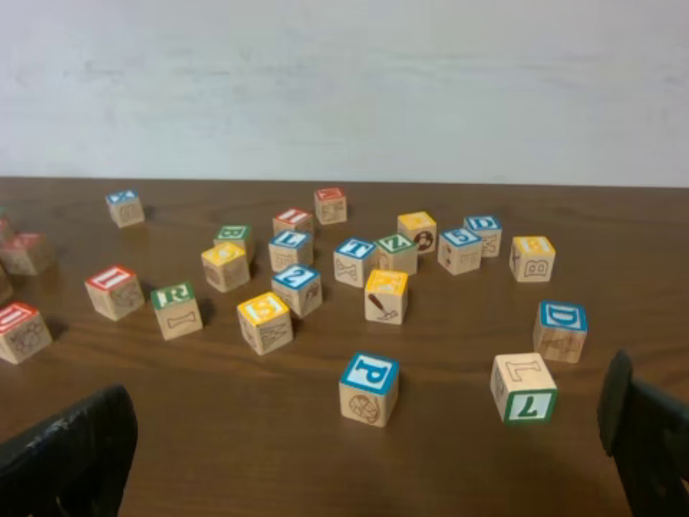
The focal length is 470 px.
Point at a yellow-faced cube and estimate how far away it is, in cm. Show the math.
Location: (263, 313)
Edges: (255, 297), (276, 347)
Size in the image = √((276 - 255)² + (347 - 297)²) = 54 px
Real size ≈ 4.1 cm
Depth = focal length · real size / size in the image = 470 · 4.1 / 54 = 35.7 cm
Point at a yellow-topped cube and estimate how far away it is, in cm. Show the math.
Location: (388, 282)
Edges: (384, 322), (387, 270)
Size in the image = √((387 - 384)² + (322 - 270)²) = 52 px
Real size ≈ 4.1 cm
Depth = focal length · real size / size in the image = 470 · 4.1 / 52 = 37.1 cm
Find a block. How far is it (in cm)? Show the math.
Location: (369, 385)
Edges: (360, 422), (377, 356)
Size in the image = √((377 - 360)² + (422 - 356)²) = 68 px
Real size ≈ 4.2 cm
Depth = focal length · real size / size in the image = 470 · 4.2 / 68 = 29.0 cm
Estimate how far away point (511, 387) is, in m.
0.279
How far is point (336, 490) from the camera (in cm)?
25.9
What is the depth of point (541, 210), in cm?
54.2
